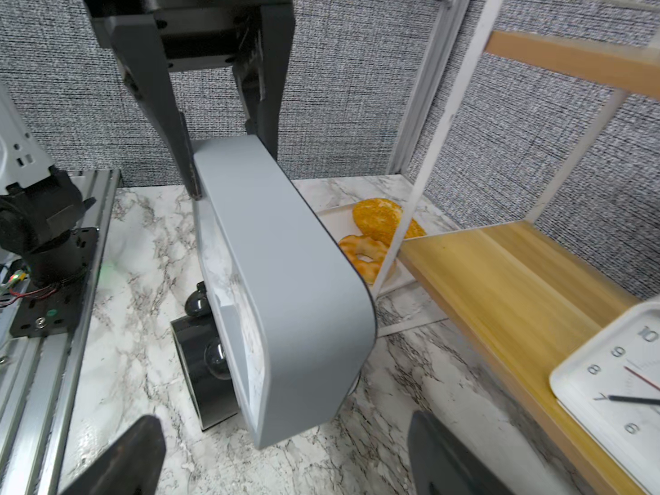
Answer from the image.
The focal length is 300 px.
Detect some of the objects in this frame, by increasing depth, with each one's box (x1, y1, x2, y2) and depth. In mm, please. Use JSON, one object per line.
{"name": "black cylindrical container", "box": [171, 315, 240, 430], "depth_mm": 284}
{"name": "bread", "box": [352, 198, 426, 247], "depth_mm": 572}

